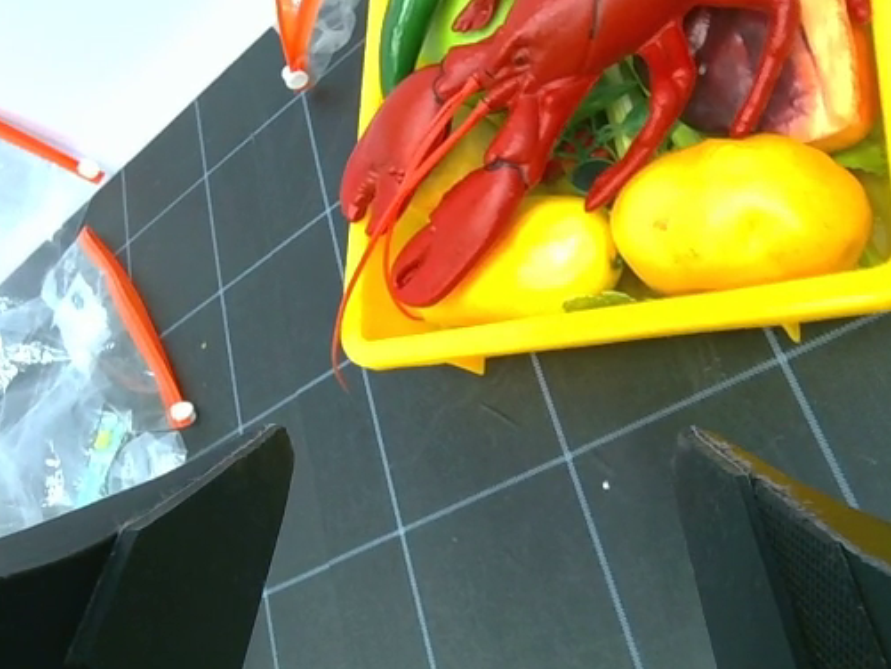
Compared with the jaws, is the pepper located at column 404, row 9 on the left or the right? left
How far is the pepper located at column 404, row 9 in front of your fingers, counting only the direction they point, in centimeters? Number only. 23.2
